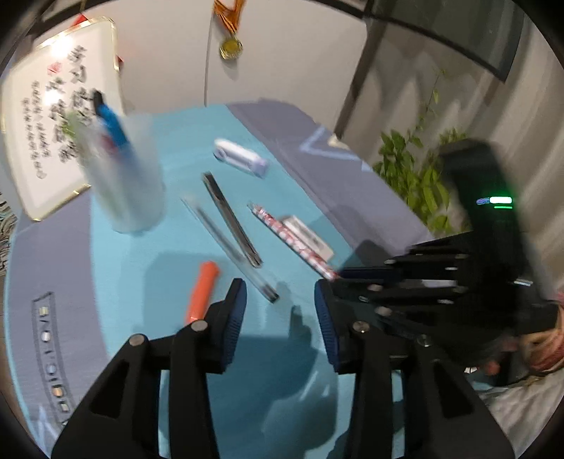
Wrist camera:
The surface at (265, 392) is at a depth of 4.8 inches.
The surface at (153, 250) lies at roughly 6.8 inches from the camera.
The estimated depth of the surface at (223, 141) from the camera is 9.9 inches.
